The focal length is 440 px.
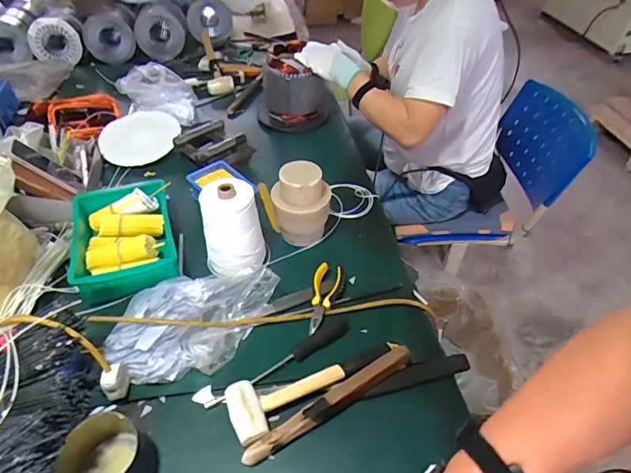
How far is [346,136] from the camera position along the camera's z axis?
47.27 inches

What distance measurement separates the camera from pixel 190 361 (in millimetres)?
679

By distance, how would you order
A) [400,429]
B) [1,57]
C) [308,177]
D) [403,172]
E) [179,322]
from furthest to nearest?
1. [1,57]
2. [403,172]
3. [308,177]
4. [179,322]
5. [400,429]

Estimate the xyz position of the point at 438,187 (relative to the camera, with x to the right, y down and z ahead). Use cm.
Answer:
(37.6, -14.9, 135.7)

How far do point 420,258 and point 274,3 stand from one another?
143.9cm

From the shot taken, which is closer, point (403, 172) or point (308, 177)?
point (308, 177)

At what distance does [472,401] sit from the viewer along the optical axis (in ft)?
3.268

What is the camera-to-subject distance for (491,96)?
4.009 feet

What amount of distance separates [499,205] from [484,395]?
66.0 centimetres

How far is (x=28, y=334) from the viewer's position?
0.621 m

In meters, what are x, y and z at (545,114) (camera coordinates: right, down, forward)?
(0.813, -0.431, 1.566)

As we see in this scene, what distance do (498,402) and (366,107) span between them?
774 millimetres

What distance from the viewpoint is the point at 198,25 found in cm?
173.5

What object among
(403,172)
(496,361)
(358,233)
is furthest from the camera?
(403,172)

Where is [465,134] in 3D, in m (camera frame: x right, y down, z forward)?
(0.416, -0.282, 1.233)

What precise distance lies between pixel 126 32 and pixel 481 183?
1.336 metres

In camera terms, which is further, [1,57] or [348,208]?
[1,57]

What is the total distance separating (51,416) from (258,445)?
25.5 cm

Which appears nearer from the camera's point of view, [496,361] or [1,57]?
[496,361]

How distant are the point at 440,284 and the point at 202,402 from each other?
81.0cm

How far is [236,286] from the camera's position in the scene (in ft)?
2.462

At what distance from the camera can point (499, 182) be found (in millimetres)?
1426

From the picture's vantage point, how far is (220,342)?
72.7 centimetres
